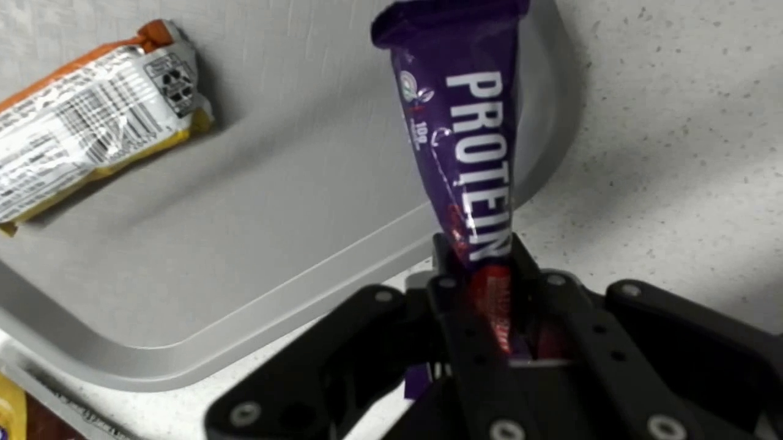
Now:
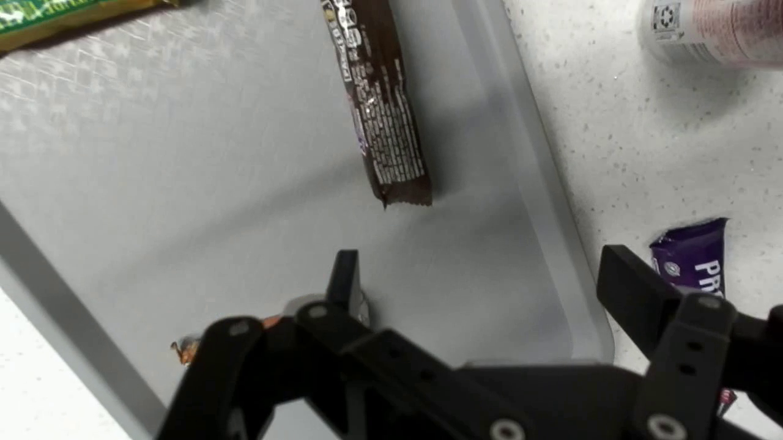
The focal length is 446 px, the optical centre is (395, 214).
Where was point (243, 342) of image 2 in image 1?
on the gripper
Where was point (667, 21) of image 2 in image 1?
out of view
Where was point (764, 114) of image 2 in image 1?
out of view
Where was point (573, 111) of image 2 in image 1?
out of view
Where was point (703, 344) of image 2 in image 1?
on the gripper
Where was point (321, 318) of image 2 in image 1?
on the gripper
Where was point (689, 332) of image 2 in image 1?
on the gripper
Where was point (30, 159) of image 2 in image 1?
out of view
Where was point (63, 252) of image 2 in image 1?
out of view
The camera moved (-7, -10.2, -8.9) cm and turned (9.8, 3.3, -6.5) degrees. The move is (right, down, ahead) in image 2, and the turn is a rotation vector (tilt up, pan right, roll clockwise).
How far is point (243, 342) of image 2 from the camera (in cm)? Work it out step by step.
Same point in image 1: it moves with the camera, so can't triangulate
Estimated depth ≈ 10.1 cm
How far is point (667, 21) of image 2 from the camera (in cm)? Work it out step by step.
Same point in image 1: out of view, so can't triangulate
Estimated depth ≈ 21.8 cm
